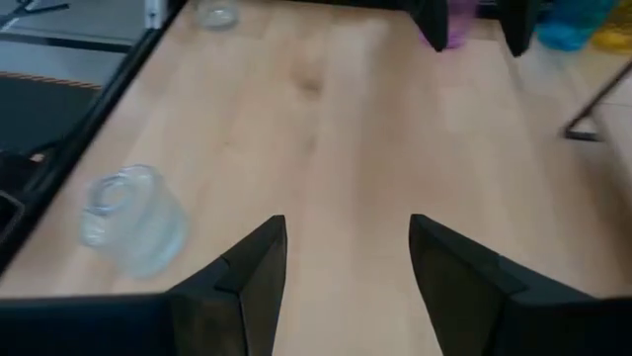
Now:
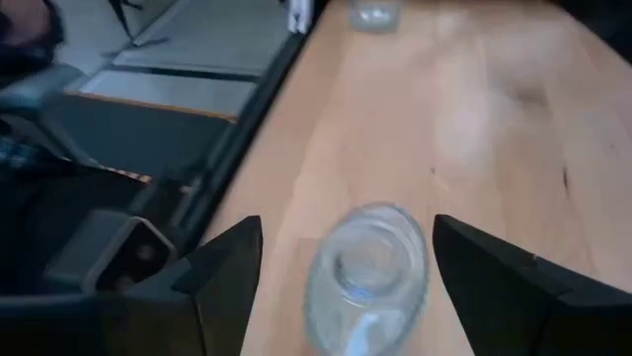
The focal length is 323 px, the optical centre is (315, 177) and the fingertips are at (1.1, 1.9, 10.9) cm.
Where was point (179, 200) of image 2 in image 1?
[34, 169]
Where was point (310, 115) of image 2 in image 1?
[152, 99]
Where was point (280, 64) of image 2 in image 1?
[136, 56]
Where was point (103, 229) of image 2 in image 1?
out of view
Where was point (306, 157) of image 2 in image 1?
[143, 132]
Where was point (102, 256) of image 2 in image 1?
out of view
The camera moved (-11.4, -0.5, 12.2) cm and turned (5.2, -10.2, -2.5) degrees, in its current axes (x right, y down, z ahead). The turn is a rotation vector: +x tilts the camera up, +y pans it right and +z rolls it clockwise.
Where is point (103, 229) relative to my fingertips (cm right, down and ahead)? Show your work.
Same point in image 1: out of view, so can't triangulate
Depth by eye ≈ 15.8 cm
Right of the camera = (x - centre x) × depth / focal length = (103 - 315) × 15.8 / 323 = -10.4 cm
Down from the camera = (y - centre y) × depth / focal length = (229 - 177) × 15.8 / 323 = 2.5 cm
From the fingertips = (right, down, depth) - fingertips = (-10.4, 2.5, 15.8) - (1.1, 1.9, 10.9) = (-11.5, 0.6, 4.9) cm
Between the fingers? no
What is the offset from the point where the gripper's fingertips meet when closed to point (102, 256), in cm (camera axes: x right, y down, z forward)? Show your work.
Same point in image 1: out of view, so can't triangulate
Depth by eye ≈ 14.9 cm
Right of the camera = (x - centre x) × depth / focal length = (102 - 315) × 14.9 / 323 = -9.8 cm
Down from the camera = (y - centre y) × depth / focal length = (256 - 177) × 14.9 / 323 = 3.6 cm
From the fingertips = (right, down, depth) - fingertips = (-9.8, 3.6, 14.9) - (1.1, 1.9, 10.9) = (-10.9, 1.7, 4.0) cm
Between the fingers? no
